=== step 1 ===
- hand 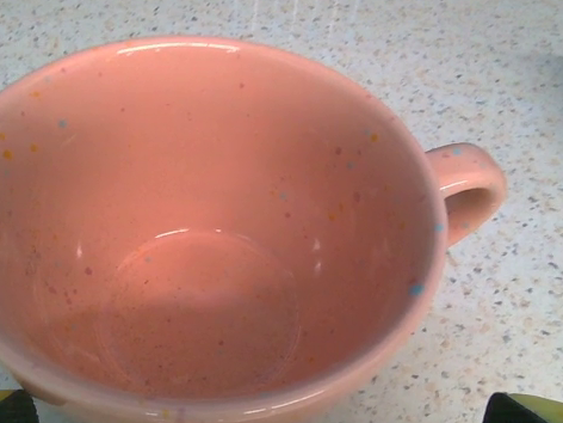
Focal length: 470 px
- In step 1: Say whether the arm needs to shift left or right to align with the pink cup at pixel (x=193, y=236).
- left
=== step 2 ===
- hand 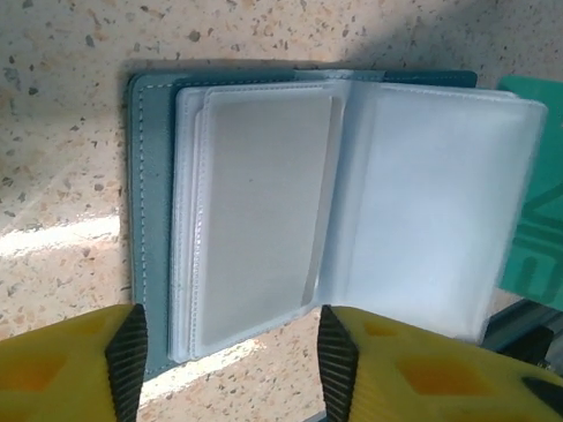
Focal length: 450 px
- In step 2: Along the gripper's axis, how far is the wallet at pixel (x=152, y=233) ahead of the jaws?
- 4.4 cm
